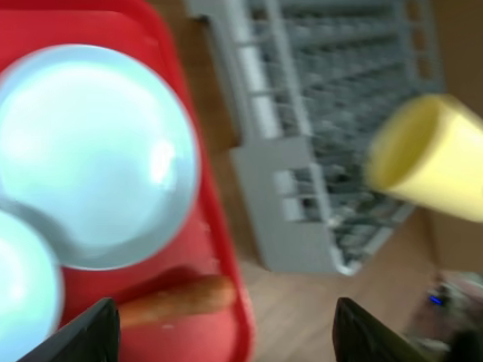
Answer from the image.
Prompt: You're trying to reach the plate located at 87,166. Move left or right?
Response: Left.

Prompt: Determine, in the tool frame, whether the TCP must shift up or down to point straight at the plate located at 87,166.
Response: Down.

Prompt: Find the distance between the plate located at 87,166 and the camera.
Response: 12.0 inches.

